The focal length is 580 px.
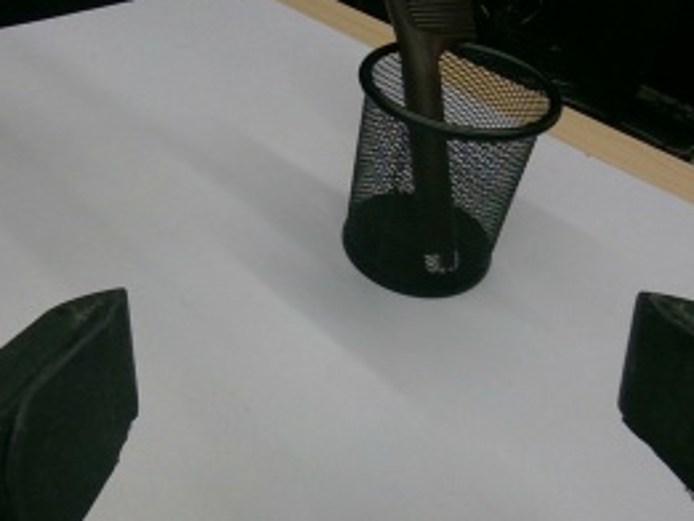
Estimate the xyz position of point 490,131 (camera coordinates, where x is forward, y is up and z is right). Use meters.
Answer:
(0.230, 0.050, 0.056)

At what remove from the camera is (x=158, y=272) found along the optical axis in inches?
11.33

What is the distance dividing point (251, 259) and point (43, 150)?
0.159 metres

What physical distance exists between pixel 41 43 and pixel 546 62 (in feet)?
5.600

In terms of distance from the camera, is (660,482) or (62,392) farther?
(660,482)

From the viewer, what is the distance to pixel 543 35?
1865mm

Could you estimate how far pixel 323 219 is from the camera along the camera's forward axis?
33.3 cm

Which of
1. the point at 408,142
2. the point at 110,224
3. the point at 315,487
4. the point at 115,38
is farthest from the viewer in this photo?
the point at 115,38

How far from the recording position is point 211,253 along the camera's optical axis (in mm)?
302

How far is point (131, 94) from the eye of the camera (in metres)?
0.410

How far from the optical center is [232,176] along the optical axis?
353mm

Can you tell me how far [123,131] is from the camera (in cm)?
37.4

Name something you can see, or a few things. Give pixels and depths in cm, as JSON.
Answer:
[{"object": "cup", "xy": [437, 190], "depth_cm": 25.4}]

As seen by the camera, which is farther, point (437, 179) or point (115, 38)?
point (115, 38)

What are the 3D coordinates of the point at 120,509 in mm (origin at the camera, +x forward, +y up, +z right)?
(201, -89, -81)

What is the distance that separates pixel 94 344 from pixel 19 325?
0.699 ft

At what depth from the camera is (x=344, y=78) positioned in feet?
1.526

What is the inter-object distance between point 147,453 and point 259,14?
0.441m
